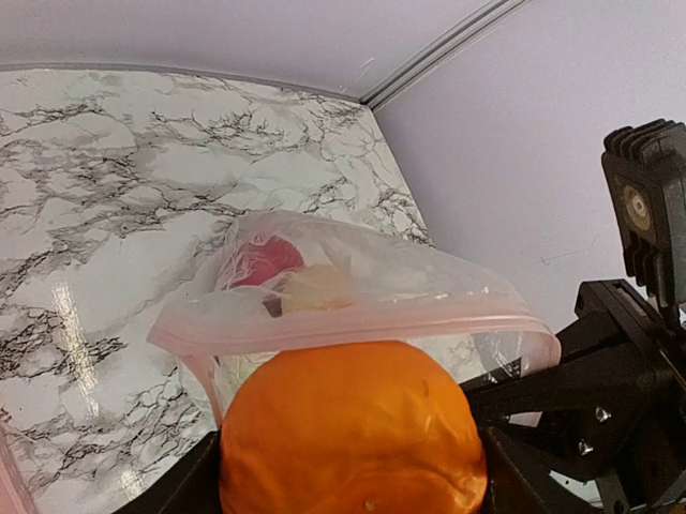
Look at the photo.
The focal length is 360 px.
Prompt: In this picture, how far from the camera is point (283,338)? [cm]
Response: 8.5

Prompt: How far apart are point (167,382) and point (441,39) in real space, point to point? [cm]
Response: 70.0

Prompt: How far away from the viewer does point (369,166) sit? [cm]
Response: 62.0

